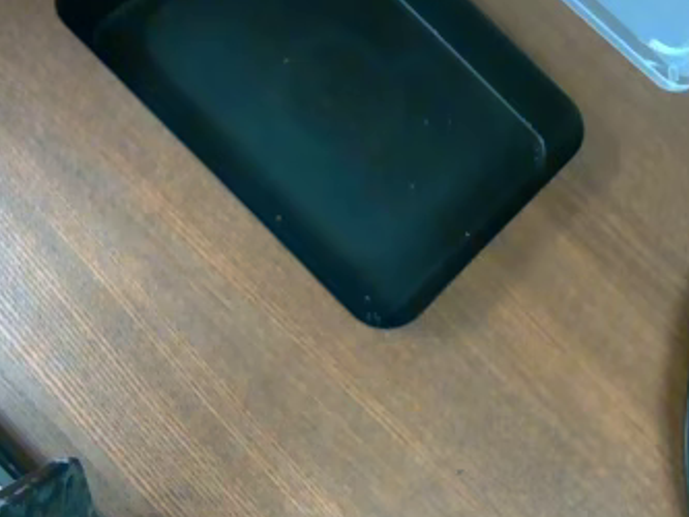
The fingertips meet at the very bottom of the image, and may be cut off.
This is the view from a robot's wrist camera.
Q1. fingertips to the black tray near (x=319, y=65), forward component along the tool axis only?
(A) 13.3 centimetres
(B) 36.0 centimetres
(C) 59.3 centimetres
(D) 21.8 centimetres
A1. (B)

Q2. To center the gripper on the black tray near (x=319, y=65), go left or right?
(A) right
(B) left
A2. (B)

